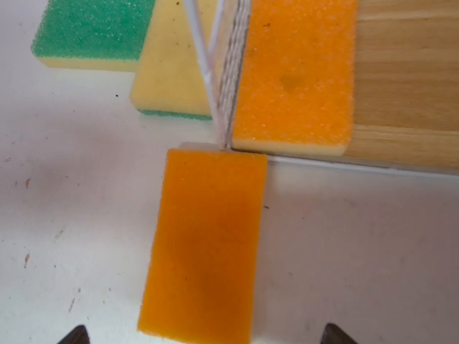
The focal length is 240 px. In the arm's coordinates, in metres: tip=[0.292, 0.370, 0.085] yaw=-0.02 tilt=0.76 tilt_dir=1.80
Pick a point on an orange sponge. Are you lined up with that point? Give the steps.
Orange sponge: pixel (203, 253)
Spot straight below the gripper: (219, 313)
Offset right in the picture ≈ -0.010 m
Offset up in the picture ≈ 0.033 m
Picture right, in the arm's axes = (cos(yaw), sin(yaw)) = (cos(-0.02), sin(-0.02)) = (1.000, -0.020)
Picture up, in the arm's axes = (-sin(yaw), cos(yaw)) = (0.020, 1.000)
Move = offset right × picture right + offset up × picture up = -0.010 × (1.000, -0.020) + 0.033 × (0.020, 1.000) = (-0.009, 0.033) m
New position = tip + move = (0.292, 0.370) + (-0.009, 0.033) = (0.283, 0.403) m
Distance to move = √((-0.009)² + 0.033²) = 0.034 m
Lined up (within 0.02 m)? 0.034 ≥ 0.02, so no
